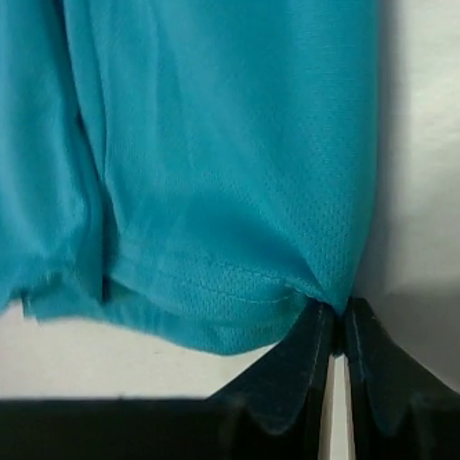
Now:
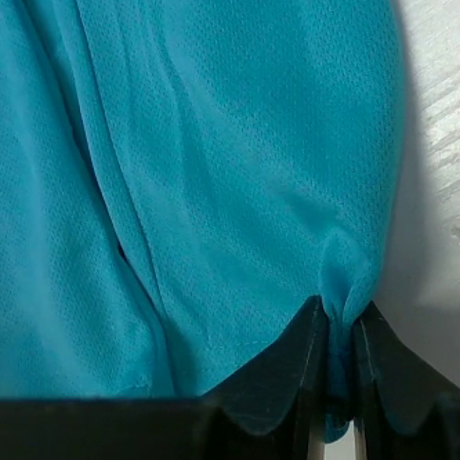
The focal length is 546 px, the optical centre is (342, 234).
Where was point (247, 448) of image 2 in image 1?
on the gripper
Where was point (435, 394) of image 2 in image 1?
on the gripper
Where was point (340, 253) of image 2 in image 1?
moved
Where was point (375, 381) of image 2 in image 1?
on the gripper
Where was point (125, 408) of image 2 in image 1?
on the gripper
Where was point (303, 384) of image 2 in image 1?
on the gripper
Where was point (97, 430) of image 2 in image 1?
on the gripper
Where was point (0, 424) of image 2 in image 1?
on the gripper
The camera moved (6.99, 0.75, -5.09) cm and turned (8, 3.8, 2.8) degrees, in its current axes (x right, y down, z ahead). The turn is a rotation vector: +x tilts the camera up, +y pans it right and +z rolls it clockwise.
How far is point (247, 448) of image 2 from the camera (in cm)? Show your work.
Match in image 1: it moves with the camera, so can't triangulate
Depth by eye ≈ 4.3 cm
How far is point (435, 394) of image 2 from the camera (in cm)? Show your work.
Match in image 1: it moves with the camera, so can't triangulate
Depth by eye ≈ 8.0 cm
